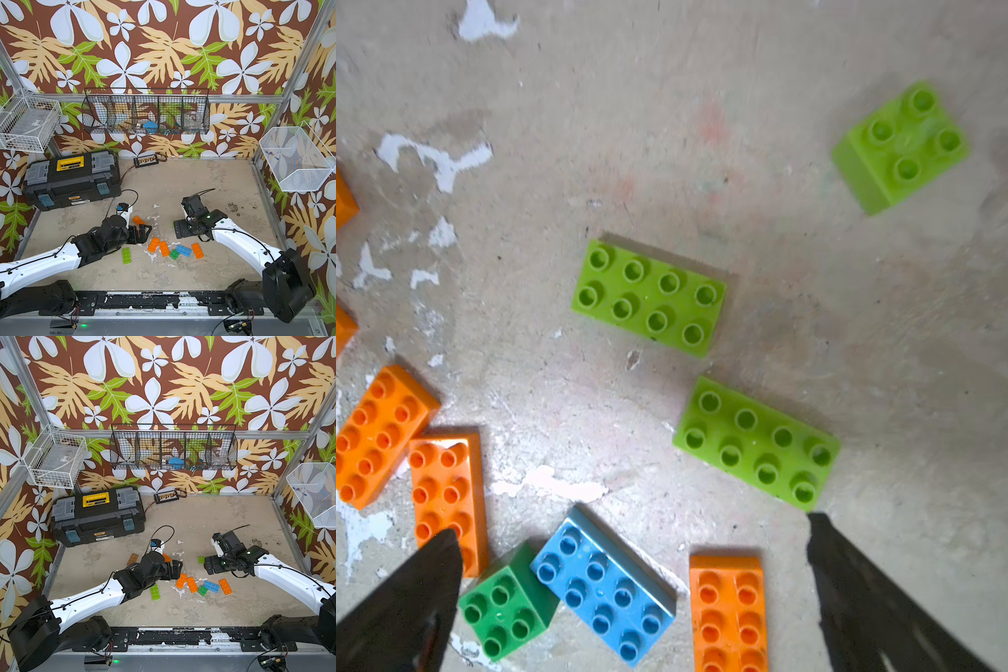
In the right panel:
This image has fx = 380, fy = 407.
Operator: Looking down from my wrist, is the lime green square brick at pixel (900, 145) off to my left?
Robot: nope
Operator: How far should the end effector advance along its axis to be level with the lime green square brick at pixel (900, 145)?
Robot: around 9.4cm
